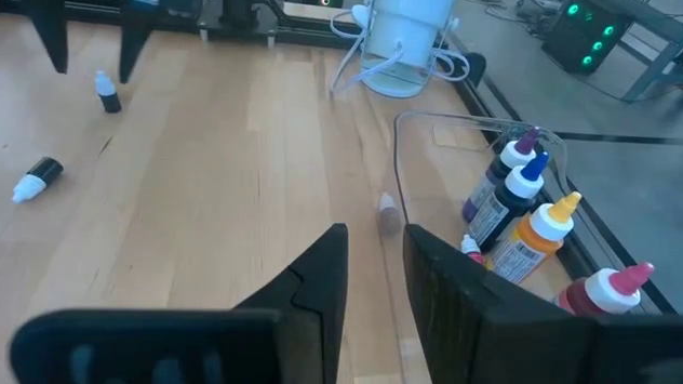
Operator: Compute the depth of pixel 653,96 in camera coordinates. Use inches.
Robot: 109 in or so.
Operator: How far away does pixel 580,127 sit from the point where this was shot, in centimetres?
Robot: Around 228 cm.
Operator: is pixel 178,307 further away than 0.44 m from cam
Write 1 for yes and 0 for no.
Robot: 0
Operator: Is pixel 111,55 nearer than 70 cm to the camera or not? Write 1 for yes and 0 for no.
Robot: 1
